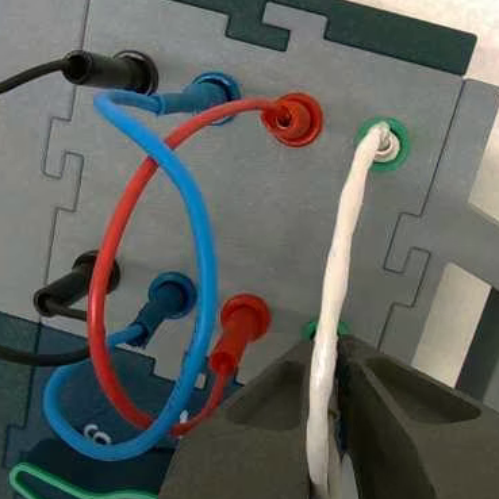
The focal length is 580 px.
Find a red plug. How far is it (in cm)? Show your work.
Location: (292, 121)
Edges: (277, 100), (315, 138)
Size in pixels = sqrt((315 - 277)^2 + (138 - 100)^2) = 54 px
True size: about 1.4 cm
Depth = focal length * true size / size in pixels = 580 * 1.4 / 54 = 15.0 cm
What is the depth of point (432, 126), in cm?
14.8
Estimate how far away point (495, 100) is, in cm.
14.5
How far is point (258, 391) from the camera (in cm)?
10.0
